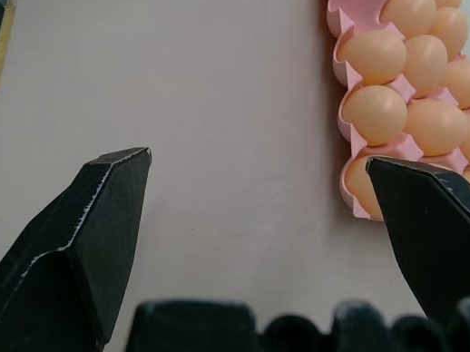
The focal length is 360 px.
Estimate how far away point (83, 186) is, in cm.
6.9
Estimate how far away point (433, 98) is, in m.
0.27
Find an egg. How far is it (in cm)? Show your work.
Location: (374, 109)
Endpoints: (354, 90), (397, 133)
Apparent span = sqrt((397 - 354)^2 + (133 - 90)^2) = 61 px
True span: about 3.9 cm
Depth = focal length * true span / apparent span = 360 * 3.9 / 61 = 23.0 cm
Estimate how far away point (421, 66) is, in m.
0.26
